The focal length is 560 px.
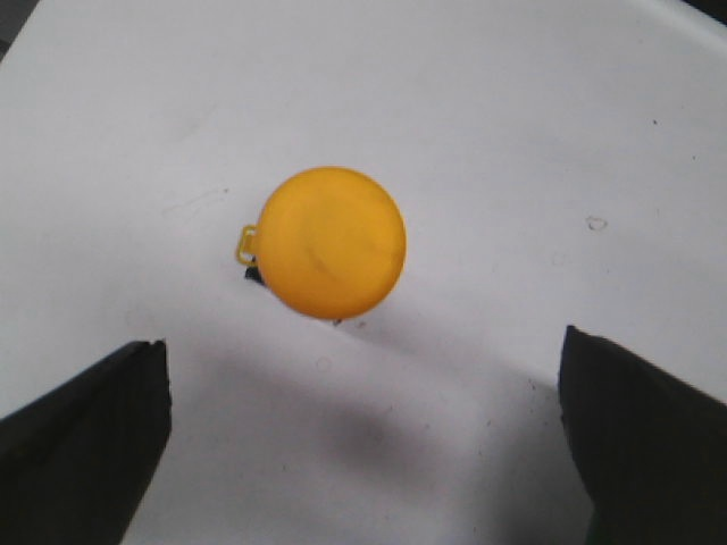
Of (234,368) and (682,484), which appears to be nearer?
(682,484)

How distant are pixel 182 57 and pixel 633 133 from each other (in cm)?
19.1

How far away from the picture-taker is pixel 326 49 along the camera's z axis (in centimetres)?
22.5

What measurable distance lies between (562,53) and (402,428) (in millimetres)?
173

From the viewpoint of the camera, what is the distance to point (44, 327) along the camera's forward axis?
190mm

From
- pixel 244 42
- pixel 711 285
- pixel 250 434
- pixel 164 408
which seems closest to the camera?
pixel 164 408

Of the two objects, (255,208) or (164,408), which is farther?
(255,208)

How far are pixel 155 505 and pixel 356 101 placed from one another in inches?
6.46

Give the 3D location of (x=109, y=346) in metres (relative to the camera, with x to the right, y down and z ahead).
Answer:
(-0.088, 0.034, 0.193)

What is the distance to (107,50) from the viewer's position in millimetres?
209

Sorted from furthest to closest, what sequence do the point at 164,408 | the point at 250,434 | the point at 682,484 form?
the point at 250,434 > the point at 164,408 > the point at 682,484

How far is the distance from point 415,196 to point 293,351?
0.077 meters

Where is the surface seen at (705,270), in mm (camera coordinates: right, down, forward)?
(147, 10, 242)

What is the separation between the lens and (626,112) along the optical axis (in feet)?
0.810

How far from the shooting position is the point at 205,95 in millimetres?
213

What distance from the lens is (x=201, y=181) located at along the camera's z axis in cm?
20.8

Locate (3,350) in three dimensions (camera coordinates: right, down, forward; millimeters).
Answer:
(-120, 34, 187)

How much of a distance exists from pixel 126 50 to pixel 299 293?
135 millimetres

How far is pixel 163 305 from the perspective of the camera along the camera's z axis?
7.82 inches

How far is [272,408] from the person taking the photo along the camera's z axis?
20.0 centimetres

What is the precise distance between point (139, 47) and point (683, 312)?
9.60 inches

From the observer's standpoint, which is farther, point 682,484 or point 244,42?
point 244,42

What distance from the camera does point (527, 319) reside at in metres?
0.223
